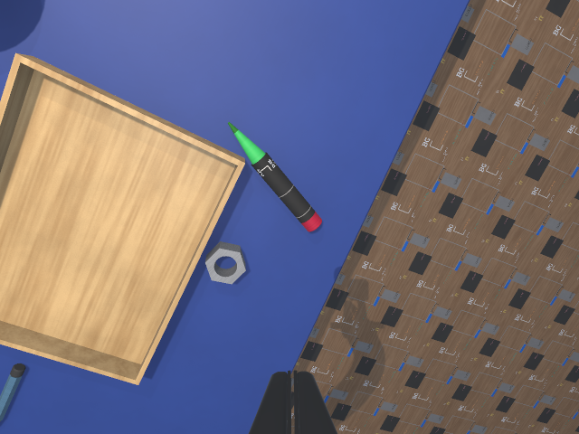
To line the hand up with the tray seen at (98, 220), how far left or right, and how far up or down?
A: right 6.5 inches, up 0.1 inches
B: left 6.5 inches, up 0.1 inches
B
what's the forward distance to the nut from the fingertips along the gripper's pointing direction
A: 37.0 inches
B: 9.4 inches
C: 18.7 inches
B
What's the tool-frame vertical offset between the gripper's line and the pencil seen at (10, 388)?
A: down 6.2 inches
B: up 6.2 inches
A
